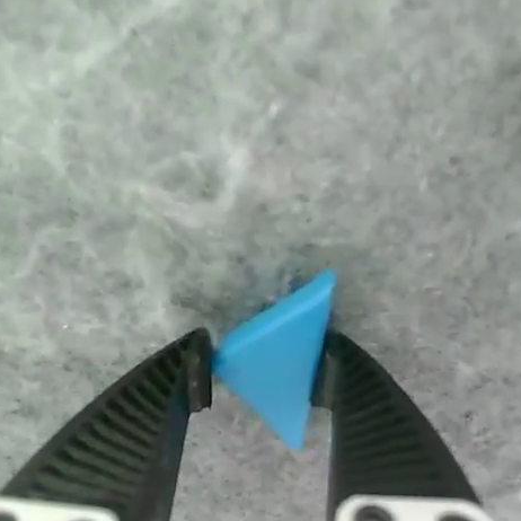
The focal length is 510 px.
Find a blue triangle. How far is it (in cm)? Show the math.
Location: (275, 360)
Edges: (222, 340), (320, 360)
Apparent span = √((320 − 222)² + (360 − 340)²) = 100 px
Real span ≈ 2.2 cm
Distance from the camera = focal length × real span / apparent span = 510 × 2.2 / 100 = 11.2 cm
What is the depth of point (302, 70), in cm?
9.4
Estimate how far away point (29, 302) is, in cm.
11.7
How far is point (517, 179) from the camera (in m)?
0.102
